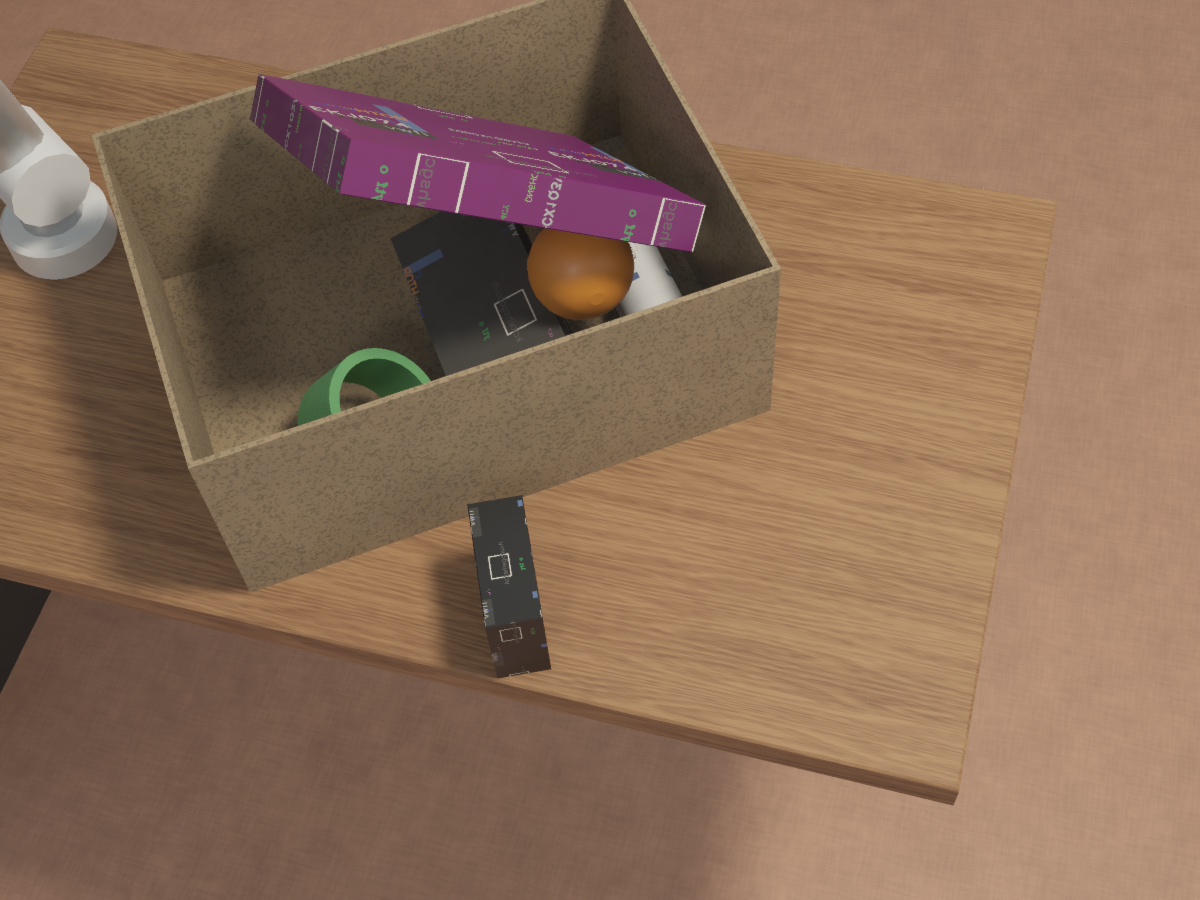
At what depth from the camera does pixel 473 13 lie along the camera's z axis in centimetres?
250.8

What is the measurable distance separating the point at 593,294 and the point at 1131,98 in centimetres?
149.8

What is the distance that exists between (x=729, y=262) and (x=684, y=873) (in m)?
0.856

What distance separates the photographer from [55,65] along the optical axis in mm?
1448

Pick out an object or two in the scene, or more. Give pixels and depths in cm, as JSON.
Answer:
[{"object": "box", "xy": [470, 165], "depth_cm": 100.9}]

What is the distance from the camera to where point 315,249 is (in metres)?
1.321

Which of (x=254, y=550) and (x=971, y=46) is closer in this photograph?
(x=254, y=550)

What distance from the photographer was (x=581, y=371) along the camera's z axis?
1.091 metres

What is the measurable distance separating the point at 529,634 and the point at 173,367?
12.06 inches

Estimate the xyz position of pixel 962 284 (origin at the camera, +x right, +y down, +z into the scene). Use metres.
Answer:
(0.281, -0.128, 1.277)

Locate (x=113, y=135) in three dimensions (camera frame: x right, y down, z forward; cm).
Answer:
(-34.7, -22.4, 117.4)

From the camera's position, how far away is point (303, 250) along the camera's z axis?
132.1 cm

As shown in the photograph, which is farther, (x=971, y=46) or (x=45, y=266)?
(x=971, y=46)

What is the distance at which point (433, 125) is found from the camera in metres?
1.120

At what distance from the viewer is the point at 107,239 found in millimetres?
1321

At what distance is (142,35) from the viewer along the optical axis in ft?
8.254

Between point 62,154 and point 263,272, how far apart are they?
6.88 inches
